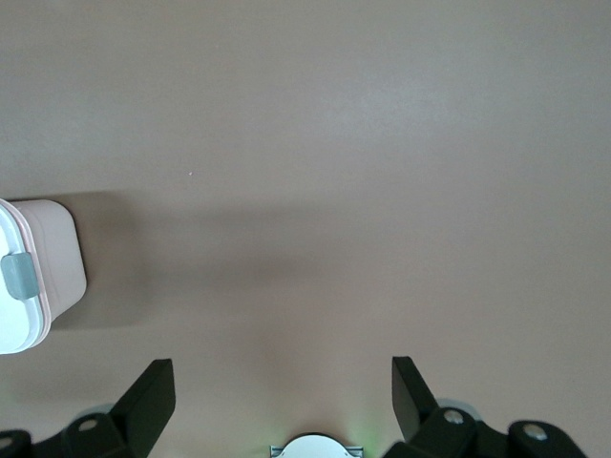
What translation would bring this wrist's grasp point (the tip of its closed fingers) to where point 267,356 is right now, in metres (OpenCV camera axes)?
(-0.065, 0.178, 0.532)

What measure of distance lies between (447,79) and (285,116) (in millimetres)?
260

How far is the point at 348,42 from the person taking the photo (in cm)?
57.0

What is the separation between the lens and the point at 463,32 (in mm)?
557

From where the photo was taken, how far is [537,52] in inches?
21.92

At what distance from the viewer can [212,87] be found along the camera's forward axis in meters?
0.598

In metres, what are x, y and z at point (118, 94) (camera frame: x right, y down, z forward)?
(-0.314, -0.226, 0.609)

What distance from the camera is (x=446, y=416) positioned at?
104 millimetres

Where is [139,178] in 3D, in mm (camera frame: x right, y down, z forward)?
(-291, -90, 638)

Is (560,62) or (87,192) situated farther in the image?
(87,192)

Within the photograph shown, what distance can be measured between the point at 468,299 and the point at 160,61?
2.151 ft

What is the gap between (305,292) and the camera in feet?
2.177

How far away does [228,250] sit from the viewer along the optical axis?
2.152ft

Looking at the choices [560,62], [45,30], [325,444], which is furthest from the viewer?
[325,444]

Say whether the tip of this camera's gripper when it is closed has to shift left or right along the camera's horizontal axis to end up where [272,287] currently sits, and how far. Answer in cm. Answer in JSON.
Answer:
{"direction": "left", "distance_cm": 5.2}

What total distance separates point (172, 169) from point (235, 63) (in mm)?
204

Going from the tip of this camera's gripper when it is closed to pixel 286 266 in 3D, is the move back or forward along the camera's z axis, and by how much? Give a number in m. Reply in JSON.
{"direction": "forward", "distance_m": 0.492}

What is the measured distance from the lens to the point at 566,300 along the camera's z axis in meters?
0.637

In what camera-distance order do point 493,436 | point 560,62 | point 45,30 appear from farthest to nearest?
point 45,30
point 560,62
point 493,436

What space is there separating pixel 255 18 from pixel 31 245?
1.553 ft

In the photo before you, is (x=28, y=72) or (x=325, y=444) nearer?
(x=28, y=72)

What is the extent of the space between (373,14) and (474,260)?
1.415 ft

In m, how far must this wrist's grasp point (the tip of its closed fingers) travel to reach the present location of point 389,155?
0.498

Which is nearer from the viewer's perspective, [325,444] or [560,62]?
[560,62]

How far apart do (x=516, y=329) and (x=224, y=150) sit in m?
0.600

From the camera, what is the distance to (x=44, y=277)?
544 millimetres

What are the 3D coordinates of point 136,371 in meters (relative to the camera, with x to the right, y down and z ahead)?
(-0.336, 0.278, 0.722)
